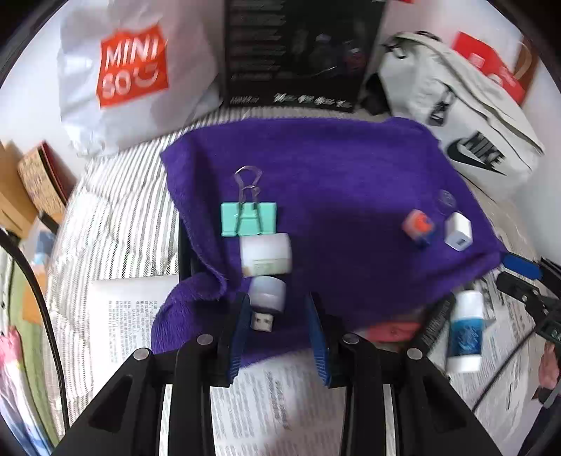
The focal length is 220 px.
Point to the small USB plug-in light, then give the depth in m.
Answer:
(267, 298), 0.129 m

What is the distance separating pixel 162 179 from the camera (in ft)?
0.666

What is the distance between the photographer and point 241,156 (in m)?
0.207

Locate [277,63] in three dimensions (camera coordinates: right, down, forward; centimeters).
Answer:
(0.0, -24.3, 21.4)

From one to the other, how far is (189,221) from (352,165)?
185 mm

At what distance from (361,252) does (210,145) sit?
17.7 cm

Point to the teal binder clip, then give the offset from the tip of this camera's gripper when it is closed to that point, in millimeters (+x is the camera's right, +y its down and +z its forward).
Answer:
(249, 219), offset (-21, -54, 33)

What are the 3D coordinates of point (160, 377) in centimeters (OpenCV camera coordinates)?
(-4.4, 5.1, 6.1)

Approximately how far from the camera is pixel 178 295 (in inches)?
4.39

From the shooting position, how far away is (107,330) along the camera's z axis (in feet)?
0.409

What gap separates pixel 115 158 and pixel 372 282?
0.340m

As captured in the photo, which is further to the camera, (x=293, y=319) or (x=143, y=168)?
(x=143, y=168)

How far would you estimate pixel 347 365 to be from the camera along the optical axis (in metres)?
0.068

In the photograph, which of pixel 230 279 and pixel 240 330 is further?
pixel 230 279

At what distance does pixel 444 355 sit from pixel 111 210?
36.9 centimetres

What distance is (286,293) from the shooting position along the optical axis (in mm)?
153

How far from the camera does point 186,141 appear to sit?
0.178m

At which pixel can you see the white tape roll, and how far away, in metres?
[266,254], 0.137 metres

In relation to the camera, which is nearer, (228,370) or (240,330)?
(228,370)

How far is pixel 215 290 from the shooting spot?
13.3 cm
